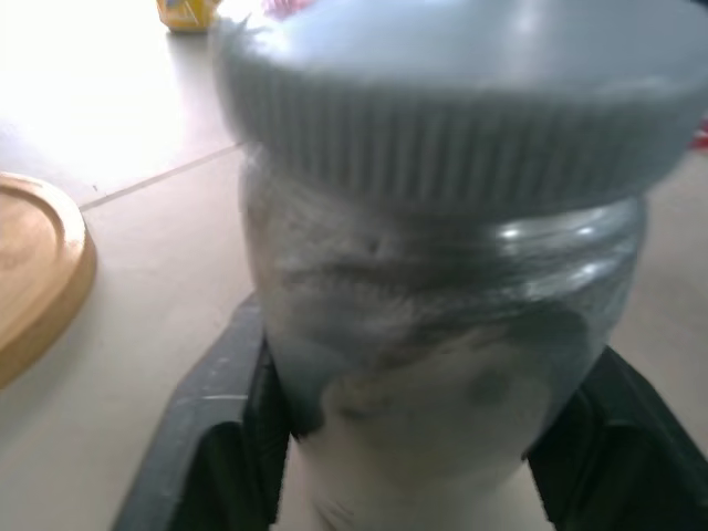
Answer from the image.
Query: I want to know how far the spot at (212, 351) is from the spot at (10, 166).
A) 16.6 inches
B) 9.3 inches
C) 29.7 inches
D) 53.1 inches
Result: B) 9.3 inches
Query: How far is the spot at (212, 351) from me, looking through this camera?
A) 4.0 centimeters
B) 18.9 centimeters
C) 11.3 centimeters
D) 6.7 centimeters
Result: D) 6.7 centimeters
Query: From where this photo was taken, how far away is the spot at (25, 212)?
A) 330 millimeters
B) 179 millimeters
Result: B) 179 millimeters
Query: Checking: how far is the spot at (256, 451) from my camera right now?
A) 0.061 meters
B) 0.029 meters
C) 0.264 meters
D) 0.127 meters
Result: A) 0.061 meters
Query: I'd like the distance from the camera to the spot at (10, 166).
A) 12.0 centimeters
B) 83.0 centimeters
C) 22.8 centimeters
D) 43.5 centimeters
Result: C) 22.8 centimeters
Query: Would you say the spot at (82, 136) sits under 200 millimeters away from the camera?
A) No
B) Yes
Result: A) No
